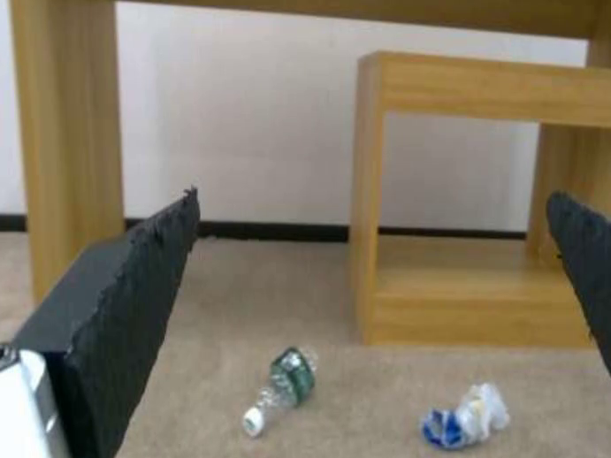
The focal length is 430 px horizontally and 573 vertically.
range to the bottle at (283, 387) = 75 centimetres.
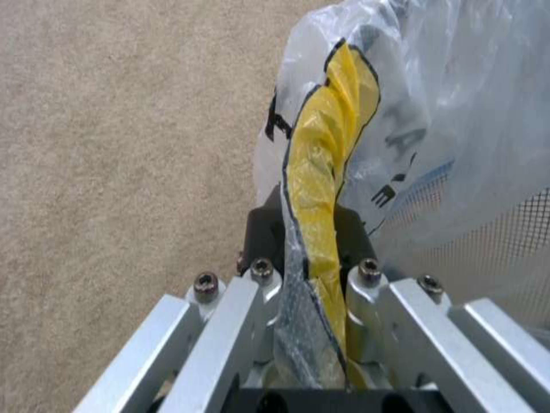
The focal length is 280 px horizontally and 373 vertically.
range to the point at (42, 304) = 30 centimetres.
